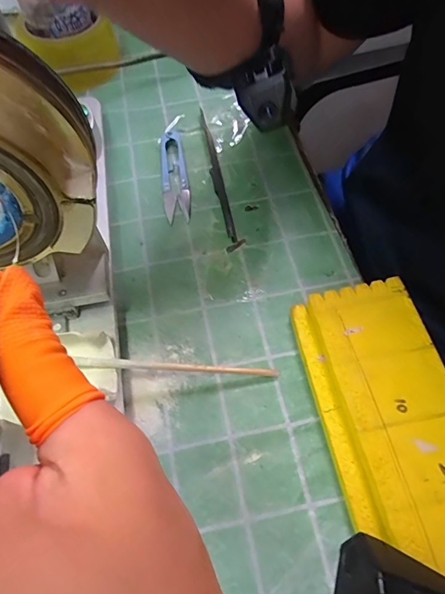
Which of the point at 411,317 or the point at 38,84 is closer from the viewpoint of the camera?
the point at 38,84

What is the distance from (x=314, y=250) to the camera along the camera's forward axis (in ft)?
1.066

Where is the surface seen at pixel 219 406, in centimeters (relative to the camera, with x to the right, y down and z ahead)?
(-0.2, 7.4, 26.8)

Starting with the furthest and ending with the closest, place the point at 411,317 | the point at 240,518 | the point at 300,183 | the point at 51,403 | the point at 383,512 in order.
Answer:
the point at 300,183 → the point at 411,317 → the point at 240,518 → the point at 383,512 → the point at 51,403

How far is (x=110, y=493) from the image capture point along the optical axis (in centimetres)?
9.4

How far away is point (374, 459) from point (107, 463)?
17.9cm

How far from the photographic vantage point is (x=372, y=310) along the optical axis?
0.890ft

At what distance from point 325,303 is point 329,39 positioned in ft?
0.689

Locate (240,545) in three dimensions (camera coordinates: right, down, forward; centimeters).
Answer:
(1.0, 14.4, 23.1)

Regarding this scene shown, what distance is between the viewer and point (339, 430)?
24.7 cm

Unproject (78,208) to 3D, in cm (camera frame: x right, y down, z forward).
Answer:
(-6.4, -4.0, 17.8)

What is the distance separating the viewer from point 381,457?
0.227 metres

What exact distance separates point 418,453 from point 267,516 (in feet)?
0.313

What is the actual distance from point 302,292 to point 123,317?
0.138 meters

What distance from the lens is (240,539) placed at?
0.232 meters

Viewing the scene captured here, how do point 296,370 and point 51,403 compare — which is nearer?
point 51,403

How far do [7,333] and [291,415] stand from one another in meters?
0.197

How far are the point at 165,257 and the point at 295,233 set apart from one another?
0.109m

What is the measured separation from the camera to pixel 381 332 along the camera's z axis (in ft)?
0.863

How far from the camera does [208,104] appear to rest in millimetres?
412

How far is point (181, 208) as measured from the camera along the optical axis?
35.1 centimetres

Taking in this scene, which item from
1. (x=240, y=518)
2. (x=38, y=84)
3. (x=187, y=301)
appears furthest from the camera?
(x=187, y=301)

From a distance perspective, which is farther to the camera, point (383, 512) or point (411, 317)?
point (411, 317)
